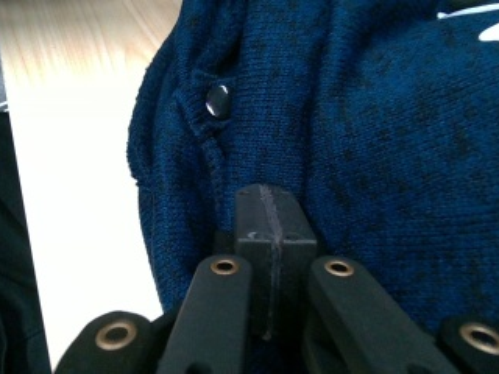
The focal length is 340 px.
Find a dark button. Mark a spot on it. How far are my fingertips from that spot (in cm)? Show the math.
Where the fingertips would meet: pixel (254, 206), depth ≈ 11.2 cm
Dark button: pixel (219, 95), depth ≈ 11.3 cm
Forward = object depth − fingertip depth = 11.3 − 11.2 = 0.1 cm
Right of the fingertips ≈ -1.2 cm
Down from the fingertips ≈ -3.7 cm
Total distance = √(forward² + right² + down²) = √(0.1² + (-1.2)² + (-3.7)²) = 3.9 cm
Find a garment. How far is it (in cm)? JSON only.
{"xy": [392, 119], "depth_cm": 10.8}
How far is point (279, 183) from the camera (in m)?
0.101
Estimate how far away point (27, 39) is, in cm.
21.0
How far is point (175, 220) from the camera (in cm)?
9.5
